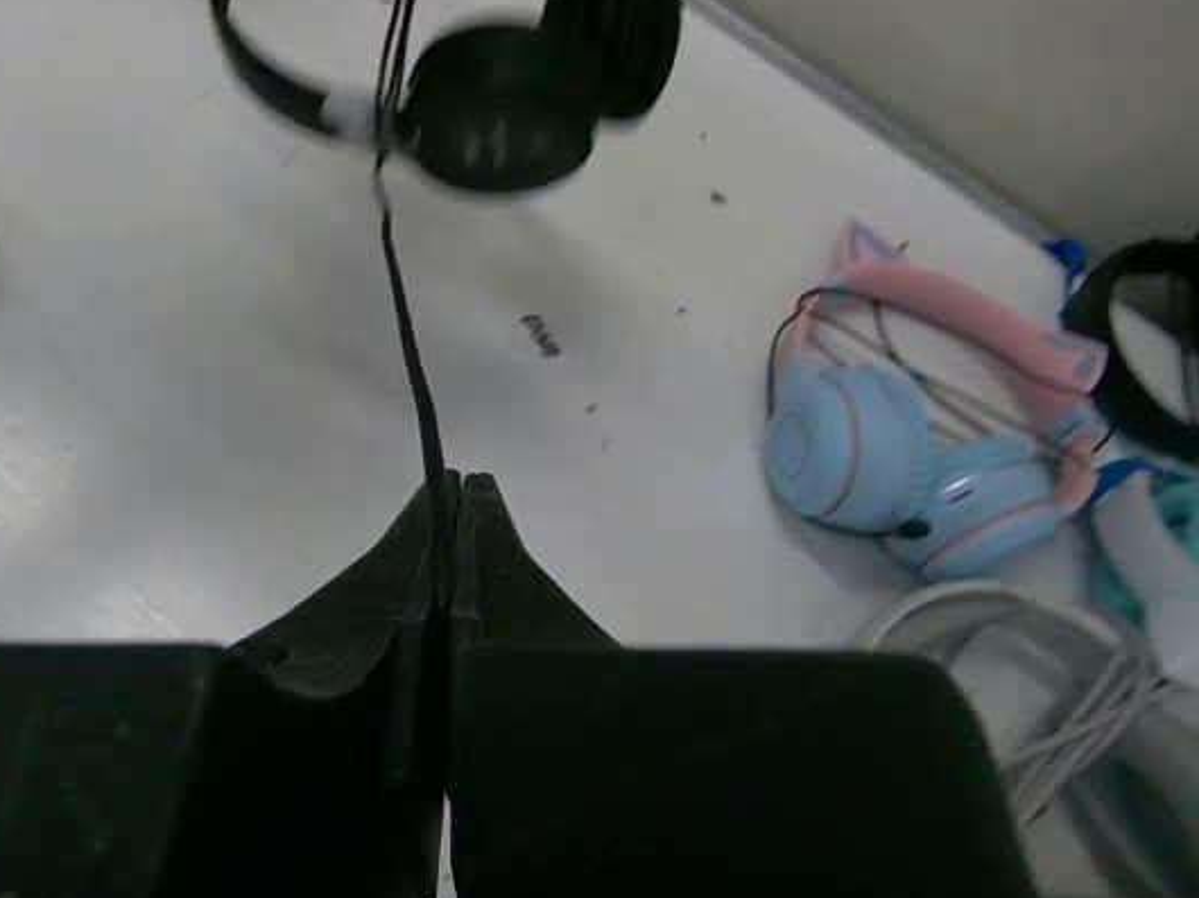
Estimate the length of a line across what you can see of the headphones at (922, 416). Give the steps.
Actual size ≈ 17.2 cm
Edges: (778, 344), (1087, 500)
Apparent size = √((1087 - 778)² + (500 - 344)²) = 346 px
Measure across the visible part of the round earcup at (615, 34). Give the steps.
Actual size ≈ 5.3 cm
Edges: (545, 4), (674, 60)
Apparent size = √((674 - 545)² + (60 - 4)²) = 141 px
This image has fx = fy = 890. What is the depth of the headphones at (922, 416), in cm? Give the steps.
Depth = focal length · actual size / apparent size = 890 · 17.2 / 346 = 44.2 cm
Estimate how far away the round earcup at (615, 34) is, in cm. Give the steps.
Depth = focal length · actual size / apparent size = 890 · 5.3 / 141 = 33.5 cm
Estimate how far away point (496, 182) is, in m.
0.331
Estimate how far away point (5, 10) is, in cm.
50.5
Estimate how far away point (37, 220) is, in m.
0.447
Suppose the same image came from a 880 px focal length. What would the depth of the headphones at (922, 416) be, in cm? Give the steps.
Depth = focal length · actual size / apparent size = 880 · 17.2 / 346 = 43.7 cm
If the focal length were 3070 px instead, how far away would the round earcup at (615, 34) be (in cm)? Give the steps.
Depth = focal length · actual size / apparent size = 3070 · 5.3 / 141 = 115.4 cm
